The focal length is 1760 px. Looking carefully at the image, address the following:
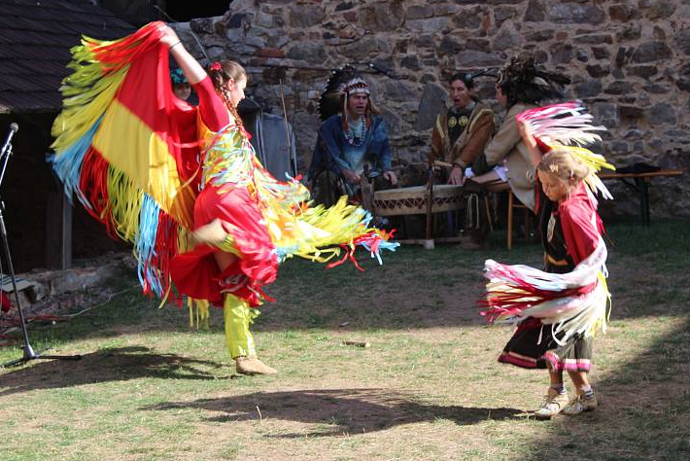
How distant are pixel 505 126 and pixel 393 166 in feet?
14.3

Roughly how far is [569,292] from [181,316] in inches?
221

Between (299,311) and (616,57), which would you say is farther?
(616,57)

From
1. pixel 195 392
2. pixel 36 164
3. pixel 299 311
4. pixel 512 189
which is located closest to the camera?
pixel 195 392

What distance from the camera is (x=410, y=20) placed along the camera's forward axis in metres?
19.3

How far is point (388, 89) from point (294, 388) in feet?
34.7

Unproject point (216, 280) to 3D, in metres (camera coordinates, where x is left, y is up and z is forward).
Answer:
(0.71, -0.28, 9.74)

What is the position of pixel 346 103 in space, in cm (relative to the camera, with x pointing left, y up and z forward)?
(-1, 126, 1743)

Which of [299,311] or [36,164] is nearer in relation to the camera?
[299,311]

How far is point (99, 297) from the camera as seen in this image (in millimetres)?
14441

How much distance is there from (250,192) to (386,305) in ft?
11.1

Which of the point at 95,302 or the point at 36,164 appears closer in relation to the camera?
the point at 95,302

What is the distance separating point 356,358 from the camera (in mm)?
10478

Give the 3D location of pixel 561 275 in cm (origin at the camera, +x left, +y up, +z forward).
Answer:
(-95, -20, 773)

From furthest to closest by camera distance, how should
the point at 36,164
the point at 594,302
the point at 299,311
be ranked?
the point at 36,164 → the point at 299,311 → the point at 594,302

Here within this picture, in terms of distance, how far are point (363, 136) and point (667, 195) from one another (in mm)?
3249

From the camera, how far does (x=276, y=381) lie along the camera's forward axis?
9576mm

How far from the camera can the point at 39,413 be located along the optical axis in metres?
8.79

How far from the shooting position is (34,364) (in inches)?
423

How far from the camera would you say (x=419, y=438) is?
7.60 metres

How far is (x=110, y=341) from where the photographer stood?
38.4 ft

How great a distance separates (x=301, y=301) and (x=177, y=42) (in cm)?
415

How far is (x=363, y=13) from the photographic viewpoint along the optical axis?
770 inches
